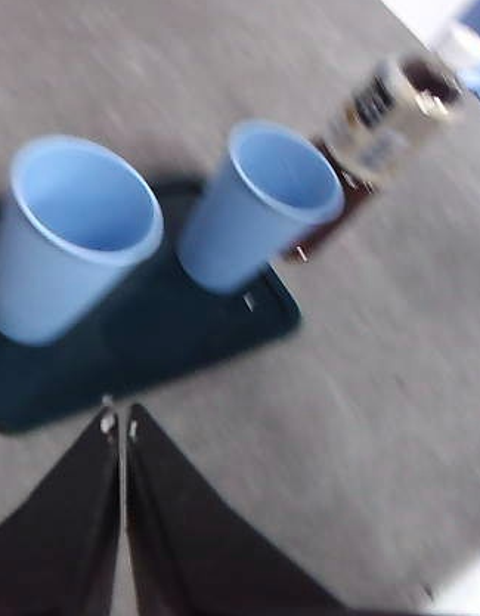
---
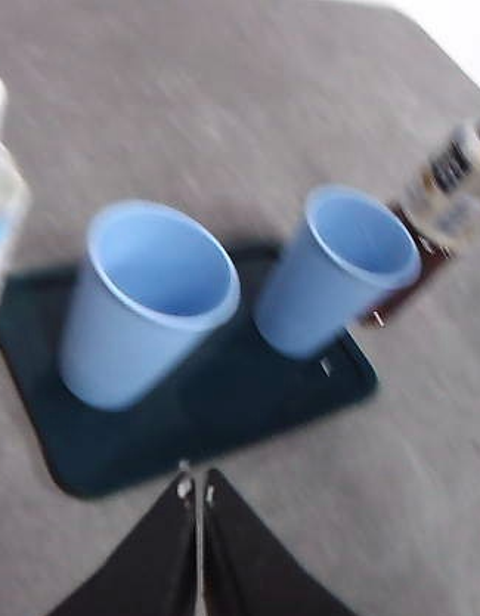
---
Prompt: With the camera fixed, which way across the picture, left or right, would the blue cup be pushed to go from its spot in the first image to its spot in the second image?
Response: right

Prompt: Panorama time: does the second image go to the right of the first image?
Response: no

